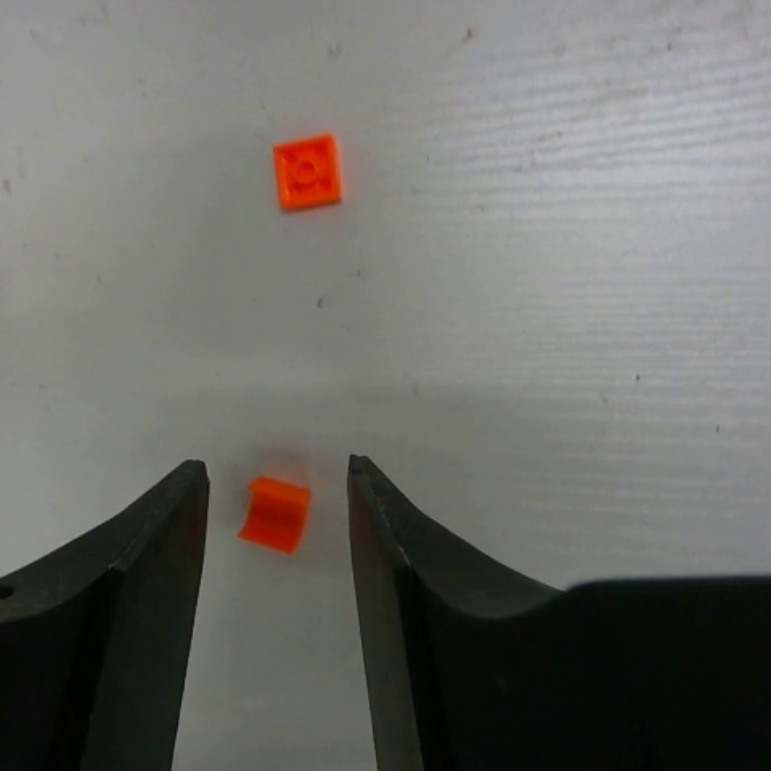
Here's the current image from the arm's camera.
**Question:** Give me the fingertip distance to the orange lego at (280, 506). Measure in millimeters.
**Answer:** 27 mm.

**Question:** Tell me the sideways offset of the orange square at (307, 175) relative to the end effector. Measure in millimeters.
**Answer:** Right 8 mm.

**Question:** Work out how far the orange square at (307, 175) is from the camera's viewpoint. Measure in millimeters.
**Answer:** 163 mm.

